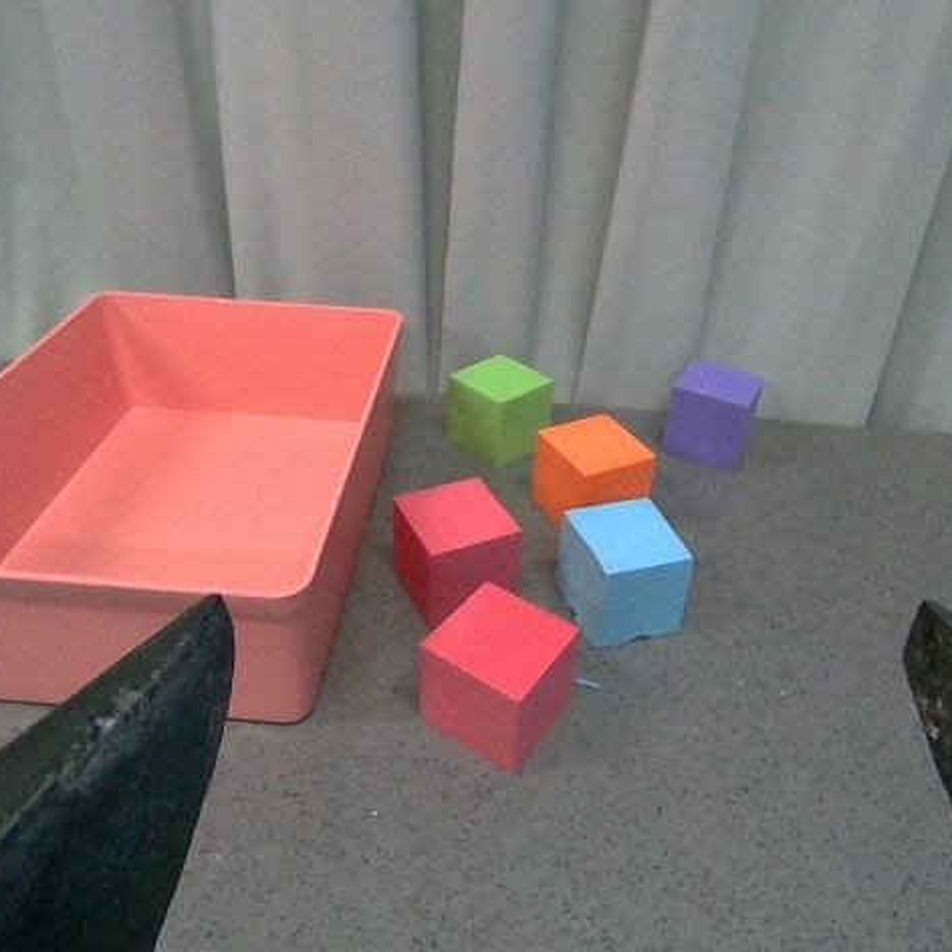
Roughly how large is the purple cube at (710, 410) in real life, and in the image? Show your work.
Real span ≈ 7.9 cm
Endpoints: (696, 460), (724, 367)
Apparent span = √((724 − 696)² + (460 − 367)²) = 97 px
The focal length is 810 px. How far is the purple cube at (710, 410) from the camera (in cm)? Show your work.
Depth = focal length × real span / apparent span = 810 × 7.9 / 97 = 66.0 cm
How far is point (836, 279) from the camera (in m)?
0.644
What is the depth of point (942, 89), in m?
0.566
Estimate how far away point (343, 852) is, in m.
0.365
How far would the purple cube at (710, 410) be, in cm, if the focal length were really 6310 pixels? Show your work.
Depth = focal length × real span / apparent span = 6310 × 7.9 / 97 = 513.9 cm
